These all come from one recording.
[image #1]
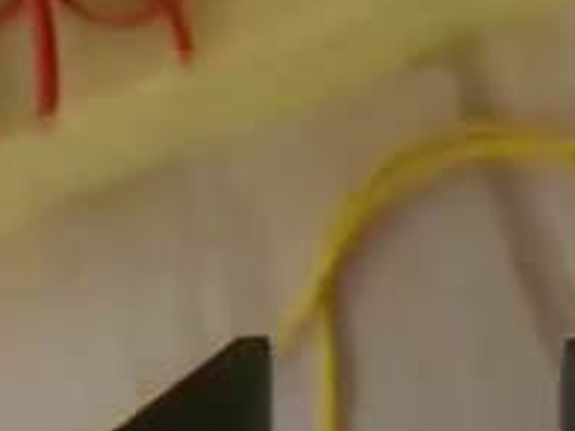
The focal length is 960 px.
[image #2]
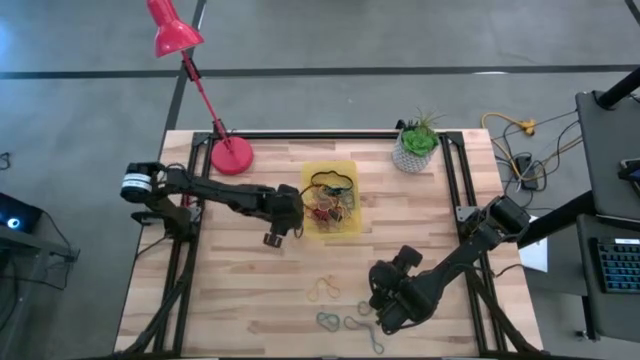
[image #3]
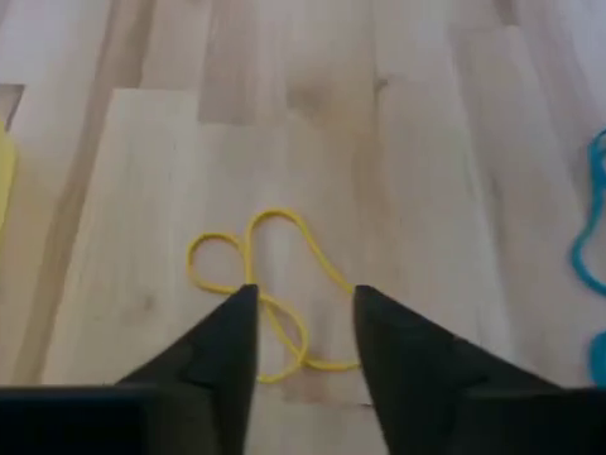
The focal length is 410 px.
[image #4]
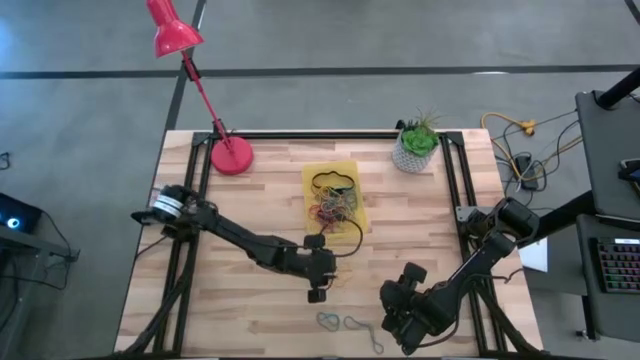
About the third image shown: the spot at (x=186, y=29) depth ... 22.2 cm.
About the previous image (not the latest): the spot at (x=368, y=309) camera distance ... 9.2 cm.
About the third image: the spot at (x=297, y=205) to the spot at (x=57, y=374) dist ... 11.6 cm.
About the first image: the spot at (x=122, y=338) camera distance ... 15.3 cm.
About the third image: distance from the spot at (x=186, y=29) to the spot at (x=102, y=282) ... 14.8 cm.
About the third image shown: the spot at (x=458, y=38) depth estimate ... 24.1 cm.
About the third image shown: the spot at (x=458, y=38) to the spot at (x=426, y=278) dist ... 15.0 cm.
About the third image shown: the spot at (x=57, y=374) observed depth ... 14.2 cm.
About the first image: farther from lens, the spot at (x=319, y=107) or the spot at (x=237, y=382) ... The spot at (x=319, y=107).
